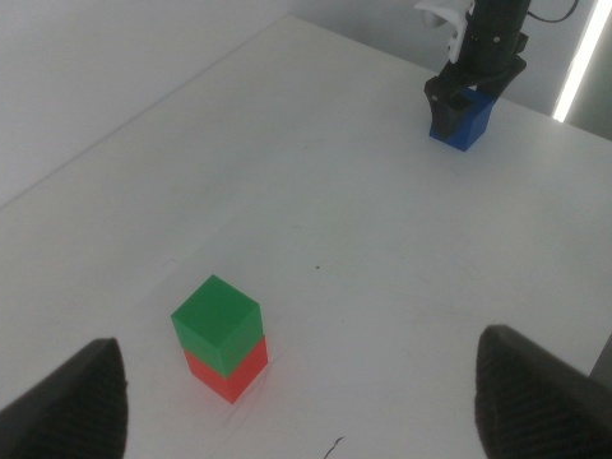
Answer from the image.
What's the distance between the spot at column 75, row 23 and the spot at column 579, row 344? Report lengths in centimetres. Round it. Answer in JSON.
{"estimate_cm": 60}
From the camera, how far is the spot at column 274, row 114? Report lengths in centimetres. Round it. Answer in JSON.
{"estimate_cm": 80}
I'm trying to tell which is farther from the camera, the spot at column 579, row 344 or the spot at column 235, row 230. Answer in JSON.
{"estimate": "spot at column 235, row 230"}
